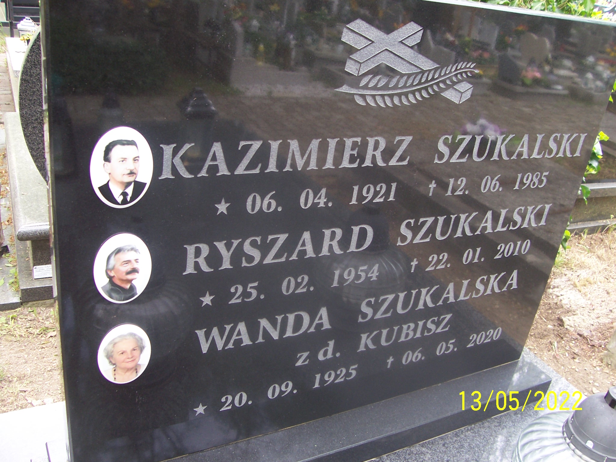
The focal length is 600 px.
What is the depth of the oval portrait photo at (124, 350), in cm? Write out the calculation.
Opposite edges: (124, 324), (124, 383)
Physical size ≈ 11.8 cm
Size in pixels = 383 - 324 = 59 px
Depth = focal length · physical size / size in pixels = 600 · 11.8 / 59 = 120.0 cm
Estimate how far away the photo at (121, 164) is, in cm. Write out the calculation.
Opposite edges: (121, 126), (120, 208)
Physical size ≈ 13.9 cm
Size in pixels = √((121 - 120)² + (208 - 126)²) = 82 px
Depth = focal length · physical size / size in pixels = 600 · 13.9 / 82 = 101.7 cm
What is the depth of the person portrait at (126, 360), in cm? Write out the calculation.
Opposite edges: (123, 334), (123, 382)
Physical size ≈ 9.6 cm
Size in pixels = 382 - 334 = 48 px
Depth = focal length · physical size / size in pixels = 600 · 9.6 / 48 = 120.0 cm
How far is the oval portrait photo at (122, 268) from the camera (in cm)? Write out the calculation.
Opposite edges: (122, 232), (122, 303)
Physical size ≈ 12.9 cm
Size in pixels = 303 - 232 = 71 px
Depth = focal length · physical size / size in pixels = 600 · 12.9 / 71 = 109.0 cm
